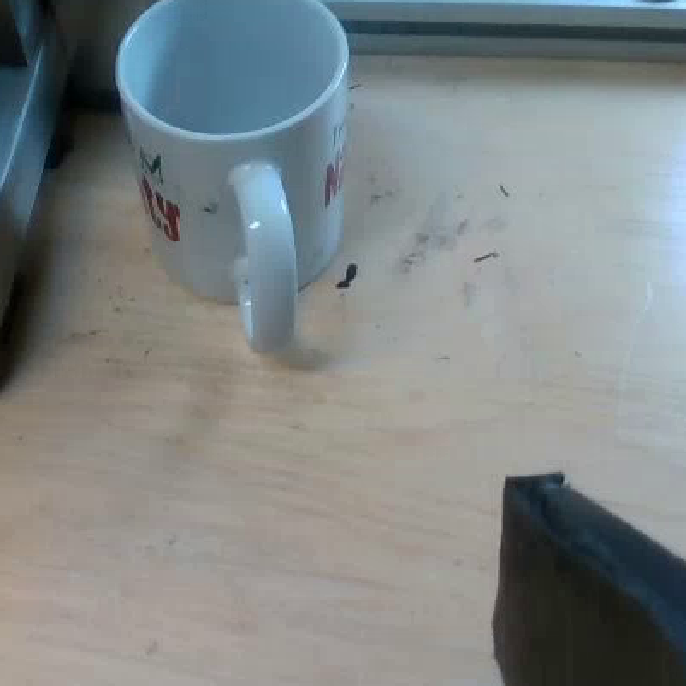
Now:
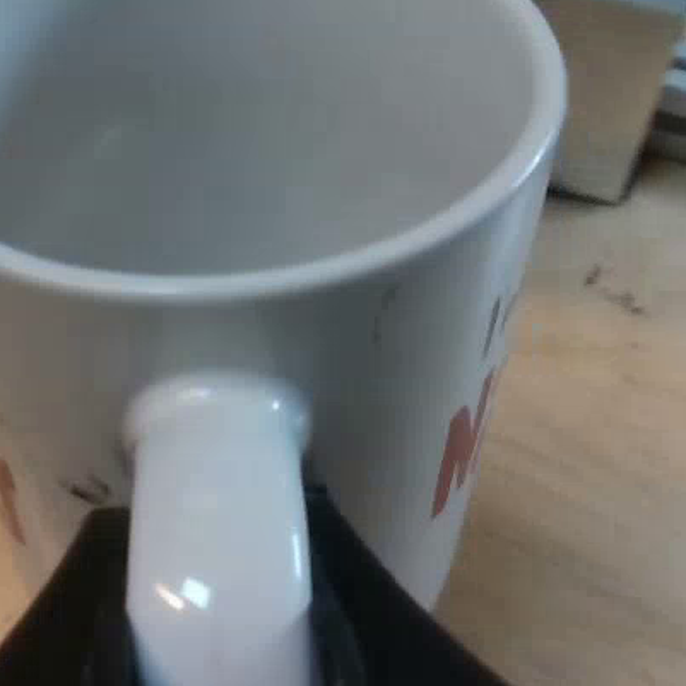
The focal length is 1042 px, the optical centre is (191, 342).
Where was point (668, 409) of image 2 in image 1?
hidden
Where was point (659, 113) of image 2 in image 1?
hidden
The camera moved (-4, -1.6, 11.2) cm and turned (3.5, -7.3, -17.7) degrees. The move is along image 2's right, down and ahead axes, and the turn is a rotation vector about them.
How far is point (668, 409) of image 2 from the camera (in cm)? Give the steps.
Same point in image 1: hidden, so can't triangulate
Depth ~ 32.2 cm
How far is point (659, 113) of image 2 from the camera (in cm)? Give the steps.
Same point in image 1: hidden, so can't triangulate
Depth ~ 37.6 cm
